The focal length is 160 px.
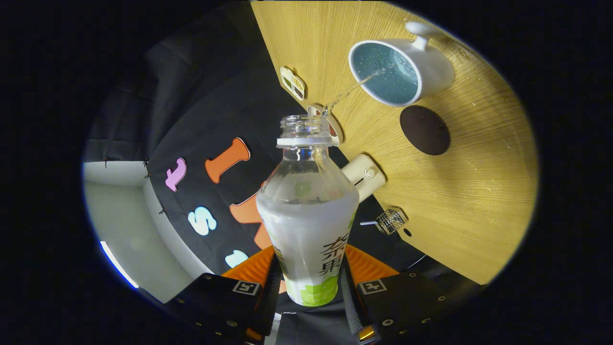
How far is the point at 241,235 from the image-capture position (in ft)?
2.483

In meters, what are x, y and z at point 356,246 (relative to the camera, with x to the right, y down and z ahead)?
(0.232, 0.397, 0.710)

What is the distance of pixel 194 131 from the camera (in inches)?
30.22

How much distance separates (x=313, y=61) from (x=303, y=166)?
0.343m

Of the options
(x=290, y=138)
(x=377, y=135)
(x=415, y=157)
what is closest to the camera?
(x=290, y=138)

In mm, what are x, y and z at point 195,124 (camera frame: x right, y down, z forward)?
(-757, -406, 764)

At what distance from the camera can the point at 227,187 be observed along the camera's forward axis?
0.752 metres

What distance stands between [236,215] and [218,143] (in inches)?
18.58

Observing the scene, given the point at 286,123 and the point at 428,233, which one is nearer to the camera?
the point at 286,123

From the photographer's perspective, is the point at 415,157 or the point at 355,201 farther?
the point at 415,157

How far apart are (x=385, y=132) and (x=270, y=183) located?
27.2cm

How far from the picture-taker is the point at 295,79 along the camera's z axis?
0.406 m

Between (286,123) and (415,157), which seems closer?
(286,123)

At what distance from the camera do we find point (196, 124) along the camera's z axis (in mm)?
763

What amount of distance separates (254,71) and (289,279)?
1109 millimetres

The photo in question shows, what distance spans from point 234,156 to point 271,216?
781 millimetres

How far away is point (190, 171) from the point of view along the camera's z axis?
782 mm

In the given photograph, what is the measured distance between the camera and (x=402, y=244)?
68.6 cm

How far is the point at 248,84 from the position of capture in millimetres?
717

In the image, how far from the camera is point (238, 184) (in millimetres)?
743

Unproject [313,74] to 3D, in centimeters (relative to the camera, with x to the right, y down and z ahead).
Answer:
(0.7, -30.1, 31.0)

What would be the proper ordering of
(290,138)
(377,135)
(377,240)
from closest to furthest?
(290,138) → (377,135) → (377,240)

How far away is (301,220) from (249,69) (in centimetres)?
111.2
